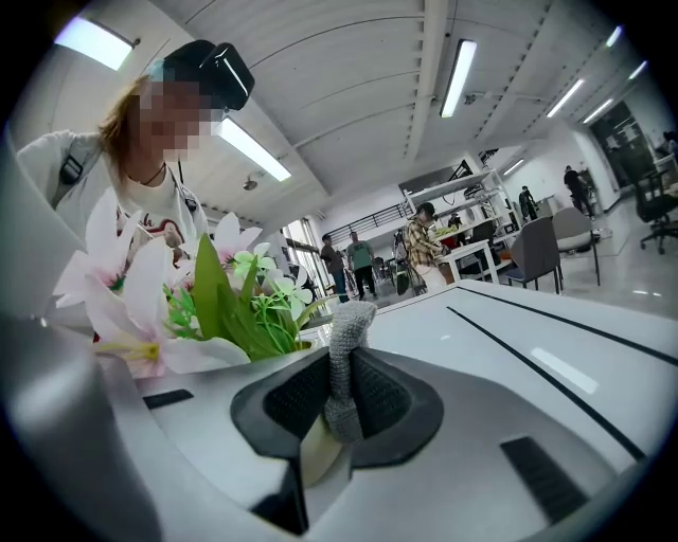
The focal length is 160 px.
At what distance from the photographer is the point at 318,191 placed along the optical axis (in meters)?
3.33

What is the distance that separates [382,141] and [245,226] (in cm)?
328.4

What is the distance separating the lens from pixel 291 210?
355.1 cm

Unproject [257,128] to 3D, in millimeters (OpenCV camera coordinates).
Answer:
(-999, -1670, 1403)

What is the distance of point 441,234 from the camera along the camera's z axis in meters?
2.40

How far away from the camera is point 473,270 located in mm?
1984

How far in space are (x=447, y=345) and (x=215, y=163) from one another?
2759mm

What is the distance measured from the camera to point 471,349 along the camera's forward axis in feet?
0.46

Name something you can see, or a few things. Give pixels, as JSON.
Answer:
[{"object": "grey knitted cloth", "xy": [349, 323]}]

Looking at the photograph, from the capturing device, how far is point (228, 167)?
5.754ft

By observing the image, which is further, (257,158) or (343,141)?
(343,141)

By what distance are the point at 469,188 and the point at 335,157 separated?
2.63 meters

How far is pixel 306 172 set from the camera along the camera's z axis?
232.7 cm

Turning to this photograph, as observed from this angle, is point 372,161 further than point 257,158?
Yes

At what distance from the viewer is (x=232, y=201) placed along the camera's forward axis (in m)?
2.47

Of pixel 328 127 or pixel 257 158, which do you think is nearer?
pixel 257 158

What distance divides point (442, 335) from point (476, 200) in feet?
11.28

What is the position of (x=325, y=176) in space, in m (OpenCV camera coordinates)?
(-0.318, -1.822, 2.881)
